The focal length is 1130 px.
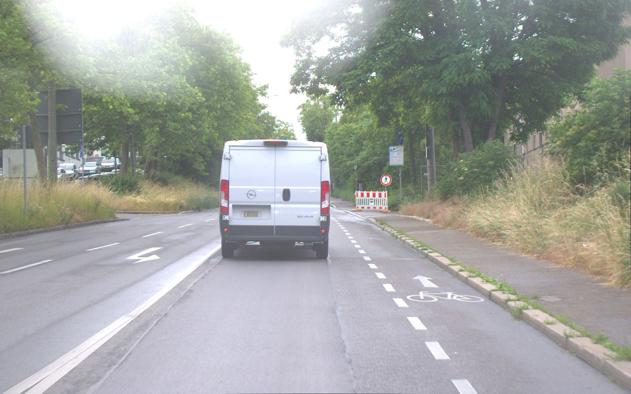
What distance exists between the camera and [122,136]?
2619 inches

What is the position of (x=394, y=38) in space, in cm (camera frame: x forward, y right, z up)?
(3738, 271, 510)

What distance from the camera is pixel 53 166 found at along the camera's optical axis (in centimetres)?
3959

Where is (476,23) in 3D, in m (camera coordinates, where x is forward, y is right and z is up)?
(36.76, 5.33, 5.50)

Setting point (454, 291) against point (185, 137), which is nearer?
point (454, 291)

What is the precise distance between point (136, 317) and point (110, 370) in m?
3.17

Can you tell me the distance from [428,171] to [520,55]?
23129 millimetres

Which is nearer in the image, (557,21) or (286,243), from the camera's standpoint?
(286,243)

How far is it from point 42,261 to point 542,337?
11.8m

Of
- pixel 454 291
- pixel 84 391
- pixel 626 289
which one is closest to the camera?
pixel 84 391

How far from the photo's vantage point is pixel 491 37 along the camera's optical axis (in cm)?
3611

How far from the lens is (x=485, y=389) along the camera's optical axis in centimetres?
819

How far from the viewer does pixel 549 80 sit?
3833cm

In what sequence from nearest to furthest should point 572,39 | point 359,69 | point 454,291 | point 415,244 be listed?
point 454,291 → point 415,244 → point 572,39 → point 359,69

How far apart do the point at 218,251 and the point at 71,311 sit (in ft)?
31.7

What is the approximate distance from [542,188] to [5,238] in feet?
43.9

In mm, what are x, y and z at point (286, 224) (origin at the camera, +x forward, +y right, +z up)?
(19937, -472, -558)

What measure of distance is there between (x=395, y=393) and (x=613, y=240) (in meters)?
10.2

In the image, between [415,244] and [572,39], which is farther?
[572,39]

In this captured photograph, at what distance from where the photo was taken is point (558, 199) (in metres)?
24.6

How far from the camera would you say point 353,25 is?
43.7m

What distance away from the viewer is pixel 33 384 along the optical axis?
8247mm

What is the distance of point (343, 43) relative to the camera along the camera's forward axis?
4123 centimetres
